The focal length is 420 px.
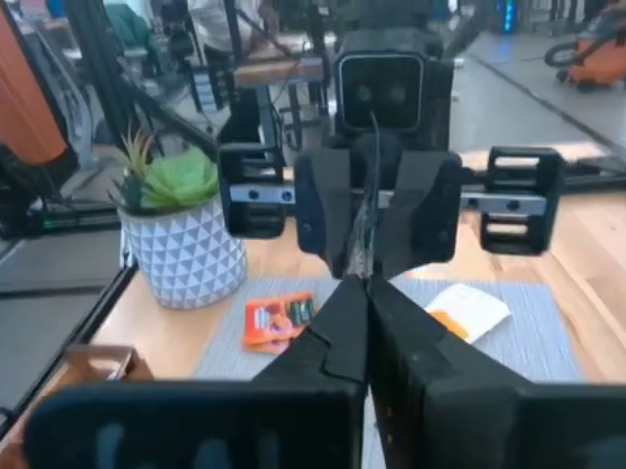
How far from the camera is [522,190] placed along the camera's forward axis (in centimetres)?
22.3

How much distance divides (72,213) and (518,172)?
0.73m

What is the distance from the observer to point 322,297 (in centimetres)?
49.3

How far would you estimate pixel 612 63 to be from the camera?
3.27 metres

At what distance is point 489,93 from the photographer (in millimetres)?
3515

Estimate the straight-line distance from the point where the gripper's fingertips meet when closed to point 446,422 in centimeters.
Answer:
5.8

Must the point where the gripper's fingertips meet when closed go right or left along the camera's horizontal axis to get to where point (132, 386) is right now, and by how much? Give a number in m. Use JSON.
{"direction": "left", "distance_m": 0.029}

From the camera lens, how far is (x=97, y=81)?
58.3 cm

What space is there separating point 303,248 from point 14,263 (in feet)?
8.92

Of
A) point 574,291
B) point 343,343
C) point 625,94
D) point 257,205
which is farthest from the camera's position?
point 625,94

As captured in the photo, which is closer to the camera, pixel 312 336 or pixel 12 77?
pixel 312 336

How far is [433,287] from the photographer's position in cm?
48.0

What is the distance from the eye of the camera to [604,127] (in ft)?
9.41

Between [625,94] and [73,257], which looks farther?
[625,94]

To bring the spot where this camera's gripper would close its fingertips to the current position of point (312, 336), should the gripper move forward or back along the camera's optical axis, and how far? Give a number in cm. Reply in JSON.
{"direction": "back", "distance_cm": 3.6}

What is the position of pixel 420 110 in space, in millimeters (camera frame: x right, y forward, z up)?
(58, 228, 67)

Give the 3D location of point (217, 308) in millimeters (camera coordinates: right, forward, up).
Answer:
(-113, 503, -87)

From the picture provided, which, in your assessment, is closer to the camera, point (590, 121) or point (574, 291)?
point (574, 291)

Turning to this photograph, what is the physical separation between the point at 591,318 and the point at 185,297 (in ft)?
1.42

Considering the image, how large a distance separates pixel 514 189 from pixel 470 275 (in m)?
0.29

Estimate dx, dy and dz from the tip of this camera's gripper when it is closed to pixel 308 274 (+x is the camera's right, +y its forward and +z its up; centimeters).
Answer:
(-1.9, 42.8, -3.2)

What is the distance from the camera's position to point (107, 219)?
2.350 feet

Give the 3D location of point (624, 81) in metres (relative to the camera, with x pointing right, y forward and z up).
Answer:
(2.525, 3.351, 1.245)

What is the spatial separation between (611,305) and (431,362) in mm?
461

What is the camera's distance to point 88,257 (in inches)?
92.24

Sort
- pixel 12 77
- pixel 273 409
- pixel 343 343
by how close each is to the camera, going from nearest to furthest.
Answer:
pixel 273 409 → pixel 343 343 → pixel 12 77

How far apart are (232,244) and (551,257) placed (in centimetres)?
38.1
